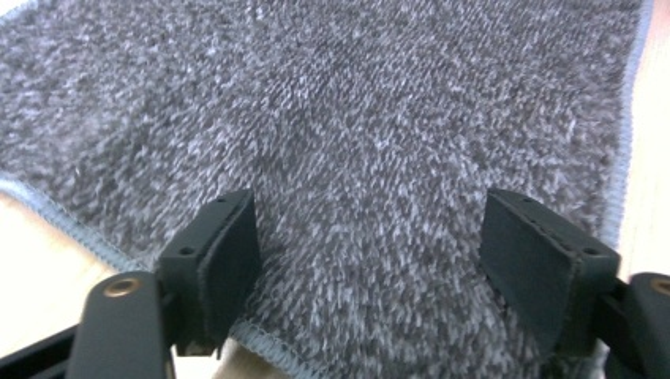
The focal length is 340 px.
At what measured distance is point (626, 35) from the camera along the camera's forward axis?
155mm

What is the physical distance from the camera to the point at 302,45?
5.88 inches

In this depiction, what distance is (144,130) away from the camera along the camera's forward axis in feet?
0.393

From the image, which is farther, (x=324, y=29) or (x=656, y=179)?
(x=324, y=29)

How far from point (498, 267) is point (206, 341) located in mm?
69

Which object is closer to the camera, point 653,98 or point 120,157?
point 120,157

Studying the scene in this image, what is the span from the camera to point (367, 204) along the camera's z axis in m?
0.101

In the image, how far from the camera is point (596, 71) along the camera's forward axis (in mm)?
144

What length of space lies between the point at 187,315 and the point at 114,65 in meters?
0.126

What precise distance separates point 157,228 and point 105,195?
2.2 cm

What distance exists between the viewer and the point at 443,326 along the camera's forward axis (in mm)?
85

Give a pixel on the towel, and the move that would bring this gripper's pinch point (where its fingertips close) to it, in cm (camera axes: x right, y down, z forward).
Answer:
[356, 119], offset (-0.2, -3.3, 0.9)

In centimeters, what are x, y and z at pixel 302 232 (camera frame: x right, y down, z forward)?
(-0.9, 1.2, 9.7)

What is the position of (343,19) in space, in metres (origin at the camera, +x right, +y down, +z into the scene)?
(0.004, -0.080, 0.162)

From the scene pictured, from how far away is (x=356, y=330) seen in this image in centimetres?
8.5

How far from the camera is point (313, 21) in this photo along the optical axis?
16.1cm

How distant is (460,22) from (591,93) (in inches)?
2.51

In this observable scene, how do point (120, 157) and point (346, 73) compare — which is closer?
point (120, 157)
